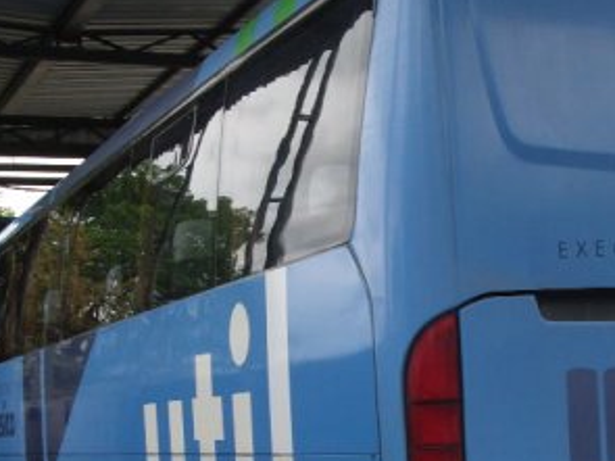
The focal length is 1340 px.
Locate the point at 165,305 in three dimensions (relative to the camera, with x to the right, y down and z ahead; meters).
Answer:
(-0.73, 0.39, 7.05)

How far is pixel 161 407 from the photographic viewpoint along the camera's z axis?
708 centimetres

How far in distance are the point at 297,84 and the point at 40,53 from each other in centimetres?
956

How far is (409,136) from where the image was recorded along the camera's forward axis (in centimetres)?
468

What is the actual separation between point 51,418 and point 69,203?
1.52 meters

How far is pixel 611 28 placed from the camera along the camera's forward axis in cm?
496

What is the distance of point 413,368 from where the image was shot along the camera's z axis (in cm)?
452

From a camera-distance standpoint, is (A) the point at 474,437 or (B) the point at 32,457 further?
(B) the point at 32,457

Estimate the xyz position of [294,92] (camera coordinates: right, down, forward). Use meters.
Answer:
(-0.05, -0.59, 5.81)

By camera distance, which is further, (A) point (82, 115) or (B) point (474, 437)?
(A) point (82, 115)

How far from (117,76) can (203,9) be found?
2678mm

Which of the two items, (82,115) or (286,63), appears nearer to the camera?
(286,63)

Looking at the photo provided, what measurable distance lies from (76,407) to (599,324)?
4.92 metres

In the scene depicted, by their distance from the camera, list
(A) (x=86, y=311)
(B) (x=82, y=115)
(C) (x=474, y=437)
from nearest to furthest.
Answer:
1. (C) (x=474, y=437)
2. (A) (x=86, y=311)
3. (B) (x=82, y=115)

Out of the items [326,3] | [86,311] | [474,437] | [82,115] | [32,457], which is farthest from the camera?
[82,115]

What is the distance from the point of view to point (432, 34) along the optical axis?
4740mm

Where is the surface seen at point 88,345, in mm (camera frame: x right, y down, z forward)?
(-1360, 720, 8494)

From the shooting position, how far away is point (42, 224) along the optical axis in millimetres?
10448

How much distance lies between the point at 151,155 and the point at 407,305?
141 inches

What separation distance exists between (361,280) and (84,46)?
11334 millimetres

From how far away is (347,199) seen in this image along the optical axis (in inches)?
199

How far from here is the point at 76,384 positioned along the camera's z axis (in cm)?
882

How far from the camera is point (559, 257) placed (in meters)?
4.64
